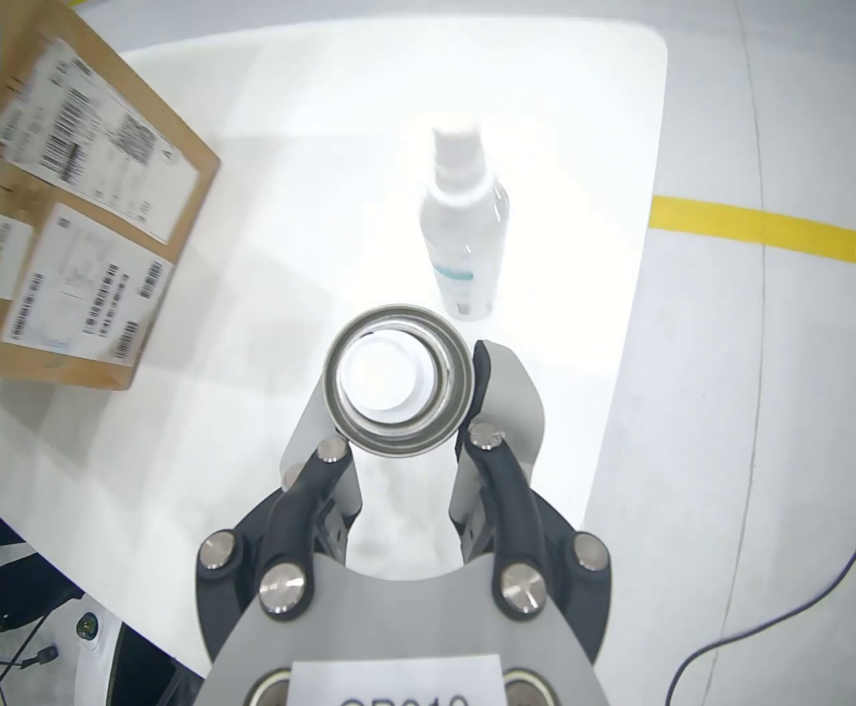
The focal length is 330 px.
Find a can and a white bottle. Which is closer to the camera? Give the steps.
Can: at (398, 382), depth ≈ 8.0 cm
White bottle: at (465, 234), depth ≈ 12.8 cm
Comparison: 8.0 < 12.8
Closer: can
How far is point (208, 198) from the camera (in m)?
0.296
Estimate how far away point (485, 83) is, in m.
0.253
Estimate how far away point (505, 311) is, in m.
0.218
